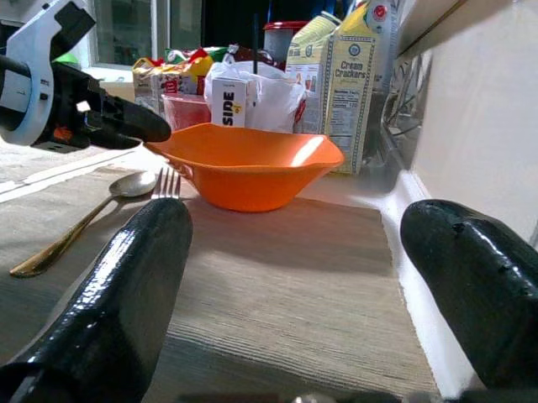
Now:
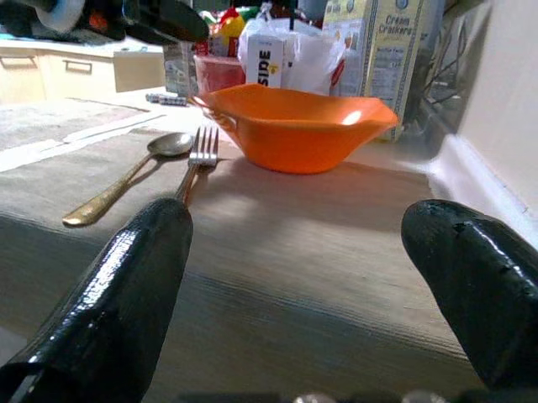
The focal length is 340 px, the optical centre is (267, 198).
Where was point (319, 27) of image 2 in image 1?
[283, 68]
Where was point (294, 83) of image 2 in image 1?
[258, 122]
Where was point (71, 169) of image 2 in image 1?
[27, 214]
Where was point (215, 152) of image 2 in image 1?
[177, 192]
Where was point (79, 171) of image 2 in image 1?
[36, 216]
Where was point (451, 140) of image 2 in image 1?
[404, 176]
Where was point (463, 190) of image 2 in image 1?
hidden
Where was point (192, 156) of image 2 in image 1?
[153, 197]
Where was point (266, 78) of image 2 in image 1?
[230, 117]
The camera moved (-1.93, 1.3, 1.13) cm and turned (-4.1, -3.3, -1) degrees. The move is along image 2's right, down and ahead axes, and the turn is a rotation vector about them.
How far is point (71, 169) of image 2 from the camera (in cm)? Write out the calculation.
Same point in image 1: (27, 214)
Lens distortion: small
Without the rotation = (27, 214) rotated by (4.1, 3.3, 1) degrees = (55, 186)
Parallax in y = 186 - 169 = 17 px
Pixels from centre = 186 - 198 = -12 px
Depth = (focal length * move down - pixels from centre * move ahead) / parallax = (340 * 1.3 - (-12) * 1.13) / 17 = (442 - (-13.56)) / 17 = 455.56 / 17 = 26.8 cm
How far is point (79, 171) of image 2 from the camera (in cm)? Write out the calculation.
Same point in image 1: (36, 216)
Lens distortion: small
Without the rotation = (36, 216) rotated by (4.1, 3.3, 1) degrees = (64, 188)
Parallax in y = 188 - 171 = 17 px
Pixels from centre = 188 - 198 = -10 px
Depth = (focal length * move down - pixels from centre * move ahead) / parallax = (340 * 1.3 - (-10) * 1.13) / 17 = (442 - (-11.3)) / 17 = 453.3 / 17 = 26.7 cm
